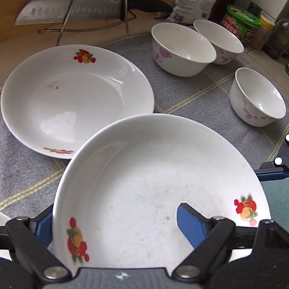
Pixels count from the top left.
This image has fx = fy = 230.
Input: How far is the round plate @ 154,186 from me, looking through this camera? Tell me briefly.
Output: 18.0 centimeters.
Input: How far is the point at 66,246 from me, looking through this camera? Tell me briefly.
Output: 11.8 centimeters.
Input: How far is the point at 50,173 from me, looking through this camera? Tell me briefly.
Output: 22.1 centimeters.
Input: How far is the point at 132,87 from me, looking through this camera? Tell me briefly.
Output: 29.1 centimeters.
Input: How far is the point at 5,86 from me, looking through this camera? Tell me briefly.
Output: 22.3 centimeters.
